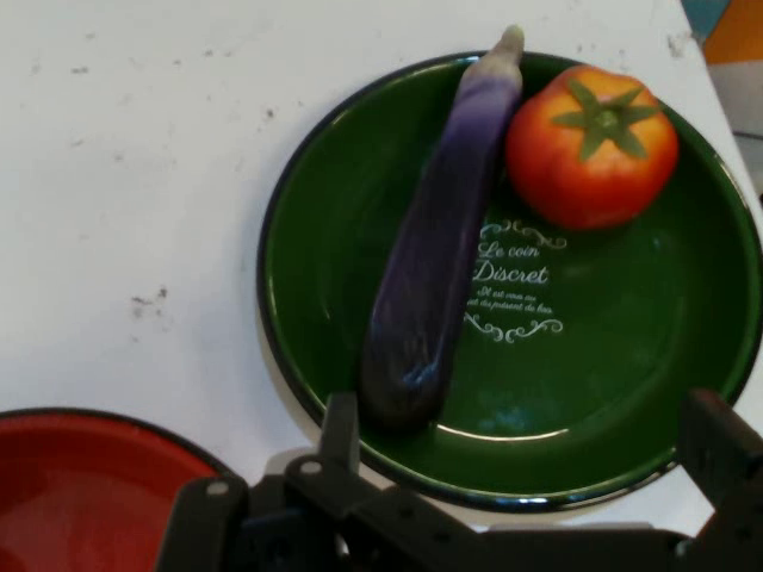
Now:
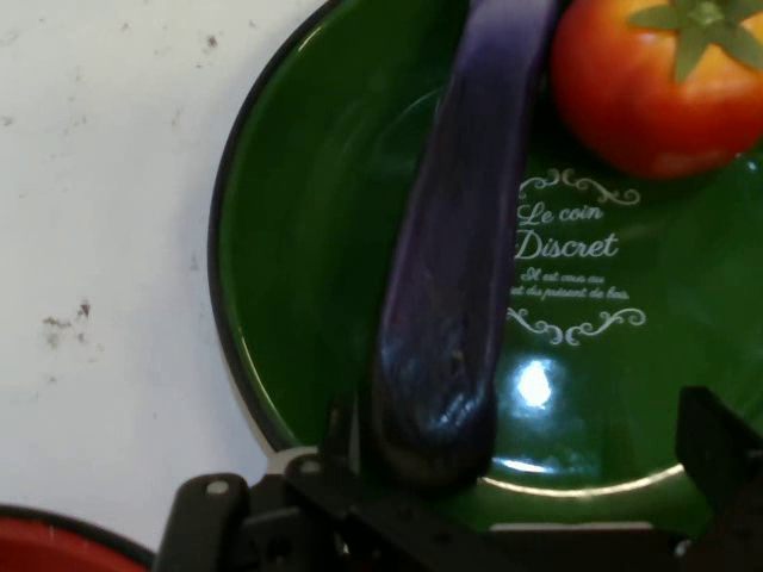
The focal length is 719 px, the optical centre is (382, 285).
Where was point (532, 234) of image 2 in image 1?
[487, 263]
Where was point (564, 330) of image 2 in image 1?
[504, 331]
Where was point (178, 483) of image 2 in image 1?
[220, 417]
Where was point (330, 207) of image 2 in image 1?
[345, 234]
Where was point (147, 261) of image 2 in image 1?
[210, 263]
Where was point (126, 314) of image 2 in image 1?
[193, 298]
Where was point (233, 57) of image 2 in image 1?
[284, 125]
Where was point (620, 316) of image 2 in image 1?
[545, 324]
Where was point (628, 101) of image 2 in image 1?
[551, 173]
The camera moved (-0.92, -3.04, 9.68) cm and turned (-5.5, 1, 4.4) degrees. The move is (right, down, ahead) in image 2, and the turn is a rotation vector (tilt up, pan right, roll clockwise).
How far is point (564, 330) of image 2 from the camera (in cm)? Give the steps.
In image 1: (504, 331)
Lens distortion: small
Without the rotation = (504, 331) rotated by (5.5, -1, -4.4) degrees = (492, 253)
Parallax in y = 253 - 330 = -77 px
Pixels from centre = 253 - 285 = -32 px
Depth = (focal length * move down - pixels from centre * move ahead) / parallax = (719 * (-3.04) - (-32) * 9.68) / (-77) = (-2185.76 - (-309.76)) / (-77) = -1876 / (-77) = 24.4 cm
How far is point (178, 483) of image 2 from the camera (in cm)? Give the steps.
In image 1: (220, 417)
Lens distortion: small
Without the rotation = (220, 417) rotated by (5.5, -1, -4.4) degrees = (217, 359)
Parallax in y = 359 - 483 = -124 px
Pixels from centre = 359 - 285 = 74 px
Depth = (focal length * move down - pixels from centre * move ahead) / parallax = (719 * (-3.04) - 74 * 9.68) / (-124) = (-2185.76 - 716.32) / (-124) = -2902.08 / (-124) = 23.4 cm
